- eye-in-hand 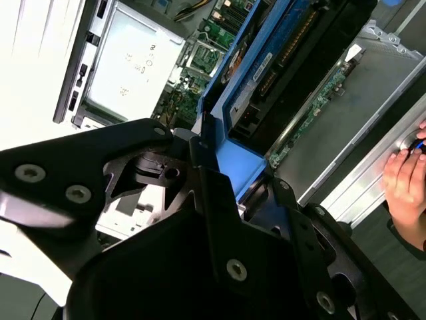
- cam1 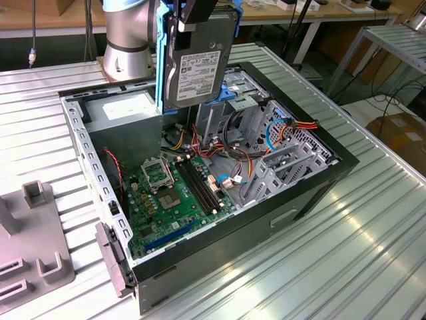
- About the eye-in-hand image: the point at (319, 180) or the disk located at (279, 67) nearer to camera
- The disk located at (279, 67)
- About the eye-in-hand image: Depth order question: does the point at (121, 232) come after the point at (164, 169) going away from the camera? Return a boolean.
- True
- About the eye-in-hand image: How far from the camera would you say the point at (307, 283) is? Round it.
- 7 cm
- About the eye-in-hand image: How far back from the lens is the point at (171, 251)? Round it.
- 7 cm
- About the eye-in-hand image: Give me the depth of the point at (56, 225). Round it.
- 6 cm
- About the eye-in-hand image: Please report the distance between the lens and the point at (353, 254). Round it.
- 10 cm
